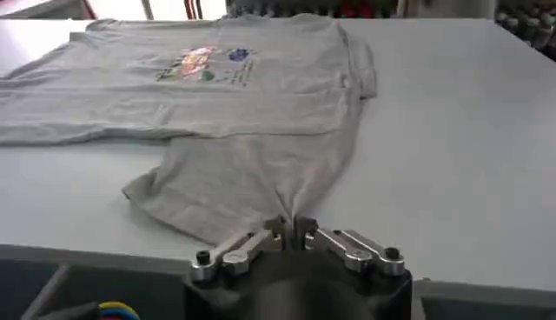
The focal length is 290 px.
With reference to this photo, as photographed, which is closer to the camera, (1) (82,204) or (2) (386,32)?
(1) (82,204)

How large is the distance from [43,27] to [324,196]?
709mm

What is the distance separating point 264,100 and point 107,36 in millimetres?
400

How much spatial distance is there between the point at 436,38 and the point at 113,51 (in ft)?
1.82

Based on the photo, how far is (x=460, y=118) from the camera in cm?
32.4

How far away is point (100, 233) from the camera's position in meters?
0.23

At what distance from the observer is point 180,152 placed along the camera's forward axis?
0.947ft

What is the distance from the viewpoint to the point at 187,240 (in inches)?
8.85

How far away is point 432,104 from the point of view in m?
0.35

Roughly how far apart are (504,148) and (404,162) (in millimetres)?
108

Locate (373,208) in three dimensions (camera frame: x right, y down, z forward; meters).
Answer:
(0.076, 0.035, 0.238)

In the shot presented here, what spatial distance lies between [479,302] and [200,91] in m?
0.36

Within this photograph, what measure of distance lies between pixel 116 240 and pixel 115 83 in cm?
26.9

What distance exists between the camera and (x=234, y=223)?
229mm

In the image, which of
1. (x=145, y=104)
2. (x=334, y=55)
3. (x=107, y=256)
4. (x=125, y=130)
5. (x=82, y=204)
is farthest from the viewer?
(x=334, y=55)

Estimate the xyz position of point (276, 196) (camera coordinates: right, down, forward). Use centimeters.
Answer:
(-0.4, 2.6, 24.6)

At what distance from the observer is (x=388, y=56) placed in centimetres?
44.2

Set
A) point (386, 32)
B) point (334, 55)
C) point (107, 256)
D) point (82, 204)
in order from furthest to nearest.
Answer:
point (386, 32)
point (334, 55)
point (82, 204)
point (107, 256)

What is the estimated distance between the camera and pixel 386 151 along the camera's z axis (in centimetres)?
28.8

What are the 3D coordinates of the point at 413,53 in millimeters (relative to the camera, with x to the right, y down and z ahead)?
(207, -176, 450)

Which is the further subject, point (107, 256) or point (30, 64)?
point (30, 64)

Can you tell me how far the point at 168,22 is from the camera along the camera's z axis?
0.59 meters

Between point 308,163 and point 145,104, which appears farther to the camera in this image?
point 145,104
